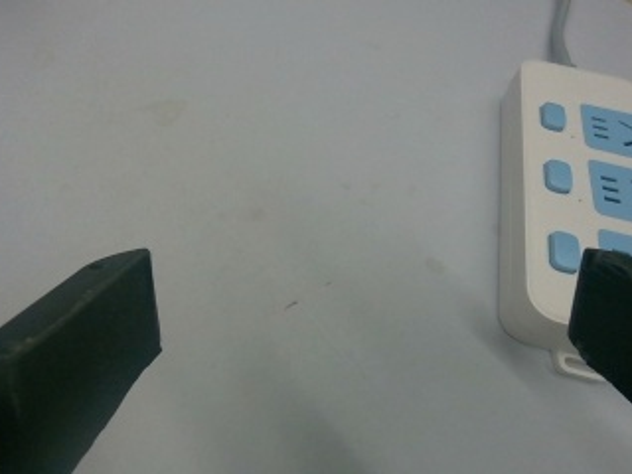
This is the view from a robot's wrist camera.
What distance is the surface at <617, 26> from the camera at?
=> About 12.8 in.
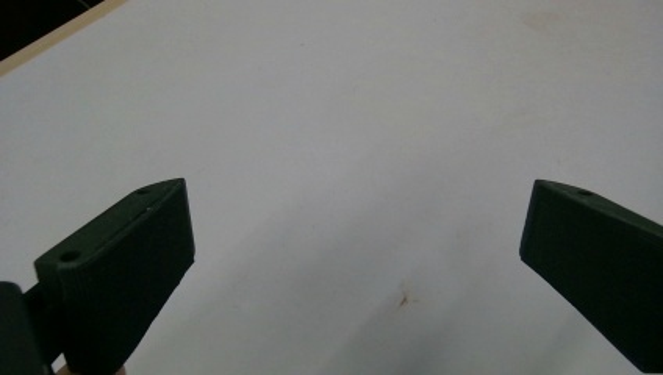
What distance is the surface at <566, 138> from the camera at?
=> About 6.8 in.
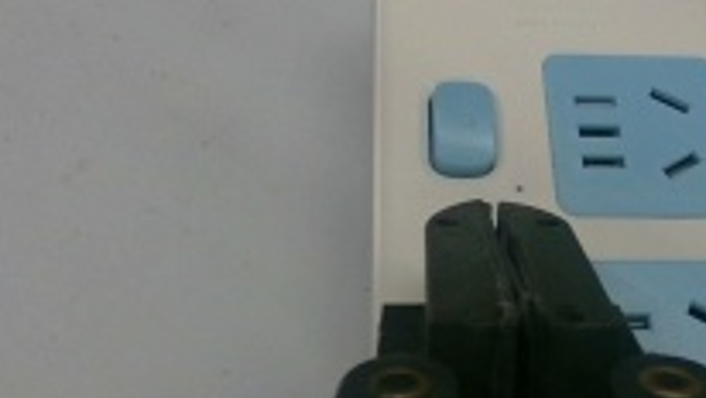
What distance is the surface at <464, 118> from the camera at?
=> About 5.2 in.
